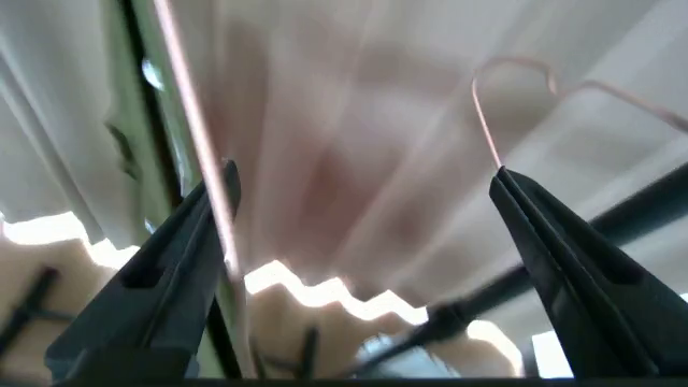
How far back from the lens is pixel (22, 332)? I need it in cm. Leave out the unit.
79.6
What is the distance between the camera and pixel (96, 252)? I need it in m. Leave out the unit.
0.903
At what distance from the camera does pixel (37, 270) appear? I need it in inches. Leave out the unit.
33.6
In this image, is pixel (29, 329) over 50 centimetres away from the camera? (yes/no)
yes
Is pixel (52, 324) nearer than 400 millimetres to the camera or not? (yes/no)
no
